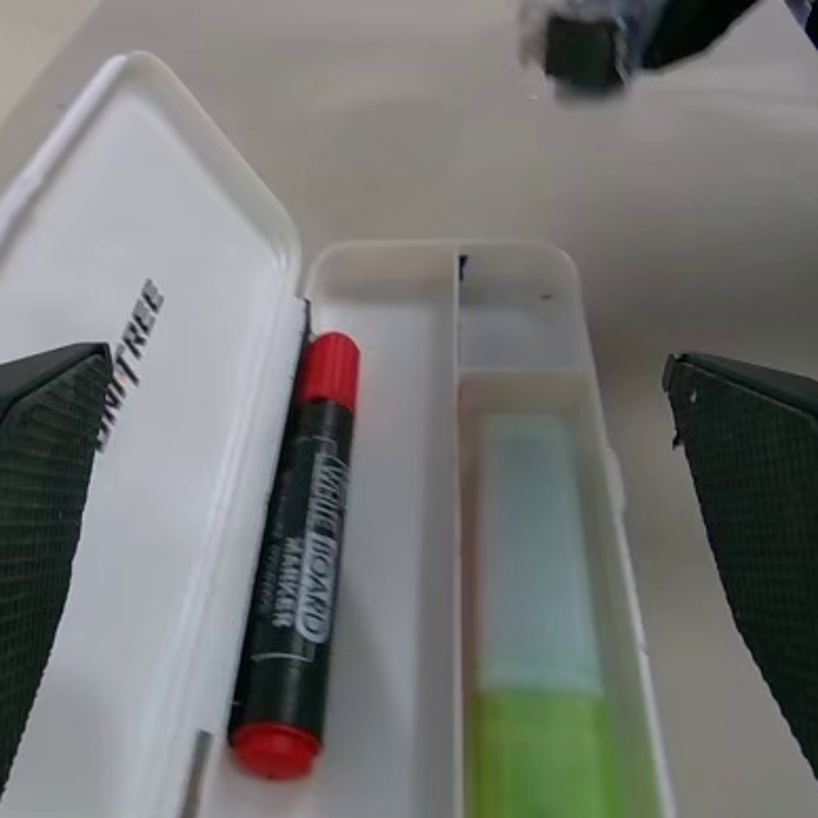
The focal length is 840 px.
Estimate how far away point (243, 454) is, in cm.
20.3
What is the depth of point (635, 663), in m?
0.16
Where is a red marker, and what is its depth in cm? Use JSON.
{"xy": [285, 652], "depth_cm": 16.6}
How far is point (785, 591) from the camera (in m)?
0.08
